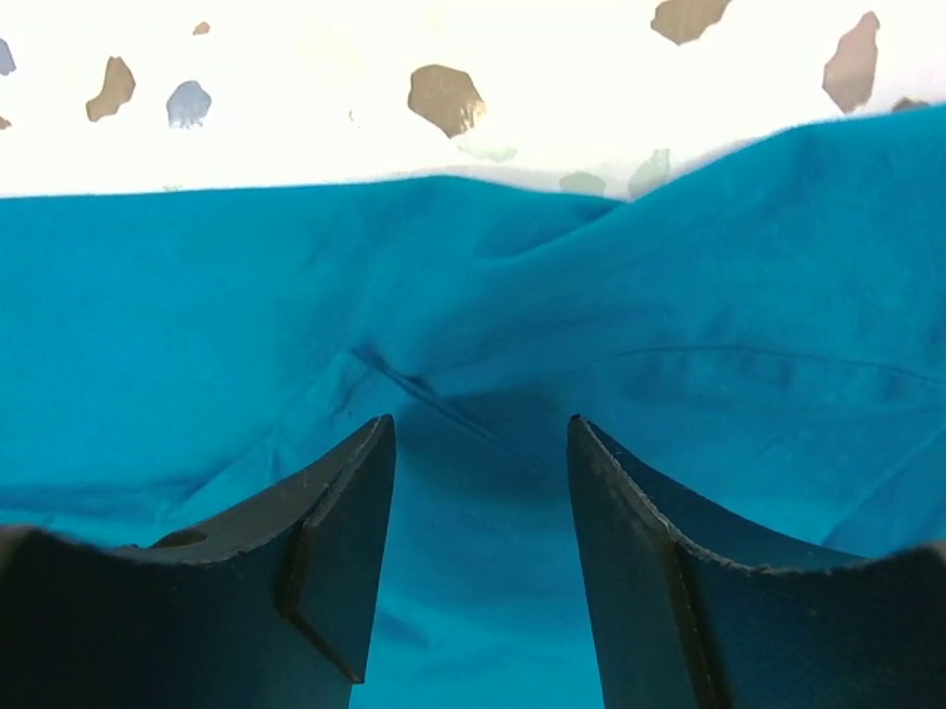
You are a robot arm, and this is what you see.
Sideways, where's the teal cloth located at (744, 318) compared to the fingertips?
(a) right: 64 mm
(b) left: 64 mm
(a) right: 64 mm

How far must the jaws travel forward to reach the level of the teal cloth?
17 mm

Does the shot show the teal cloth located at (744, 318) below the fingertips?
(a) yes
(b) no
(b) no

